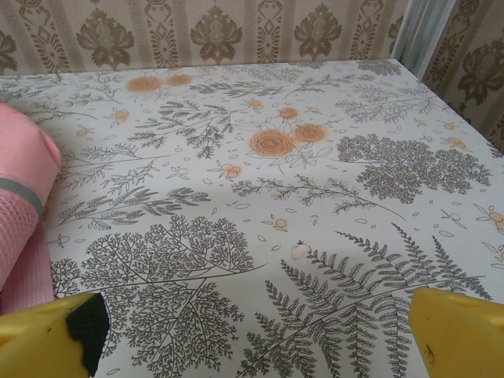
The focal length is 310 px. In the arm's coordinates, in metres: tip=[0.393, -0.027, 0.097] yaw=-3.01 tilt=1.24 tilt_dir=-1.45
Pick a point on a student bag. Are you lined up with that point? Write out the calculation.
Student bag: pixel (24, 165)
Where the gripper would land, going straight down: below the image
Offset right in the image ≈ -0.148 m
Offset up in the image ≈ 0.110 m
Image right, in the arm's axes = (cos(yaw), sin(yaw)) = (cos(-3.01), sin(-3.01)) = (-0.991, -0.131)
Image up, in the arm's axes = (-sin(yaw), cos(yaw)) = (0.131, -0.991)
Move = offset right × image right + offset up × image up = -0.148 × (-0.991, -0.131) + 0.110 × (0.131, -0.991) = (0.161, -0.090) m
New position = tip + move = (0.393, -0.027) + (0.161, -0.090) = (0.554, -0.117) m
Length of the move = √(0.161² + (-0.090)²) = 0.184 m
Lined up (within 0.02 m)? 0.184 ≥ 0.02, so no
